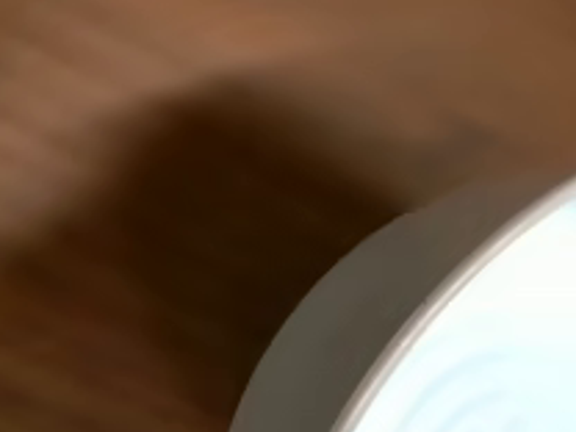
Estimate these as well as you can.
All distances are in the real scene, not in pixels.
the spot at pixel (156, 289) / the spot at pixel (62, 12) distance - 5.0 cm
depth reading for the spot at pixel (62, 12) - 15.2 cm
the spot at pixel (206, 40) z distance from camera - 16.2 cm
